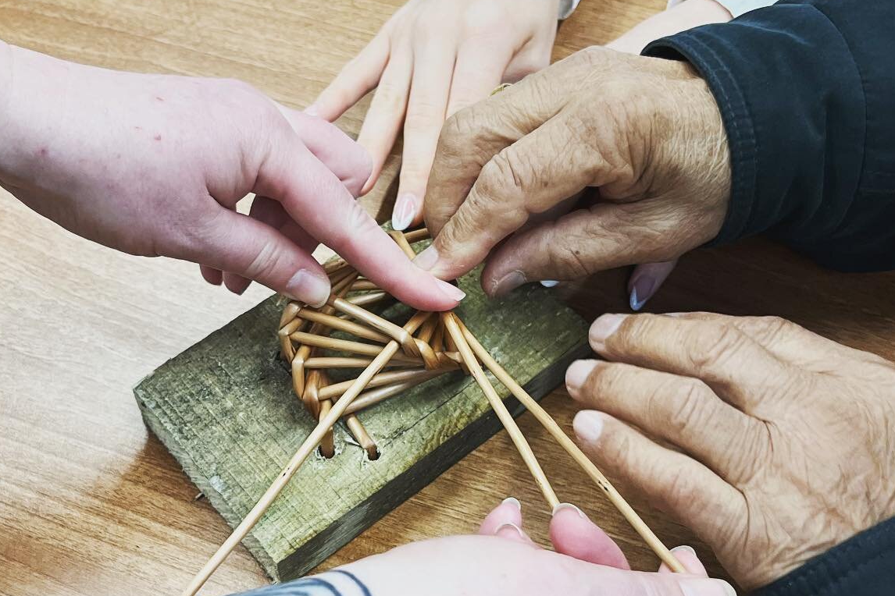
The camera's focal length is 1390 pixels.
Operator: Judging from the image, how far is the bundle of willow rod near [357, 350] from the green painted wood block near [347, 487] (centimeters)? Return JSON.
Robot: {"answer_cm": 5.6}
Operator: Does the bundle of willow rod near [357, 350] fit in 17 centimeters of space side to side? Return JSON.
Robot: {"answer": true}
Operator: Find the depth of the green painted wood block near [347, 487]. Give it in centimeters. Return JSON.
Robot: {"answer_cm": 55.4}
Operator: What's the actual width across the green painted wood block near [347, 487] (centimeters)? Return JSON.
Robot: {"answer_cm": 10.1}
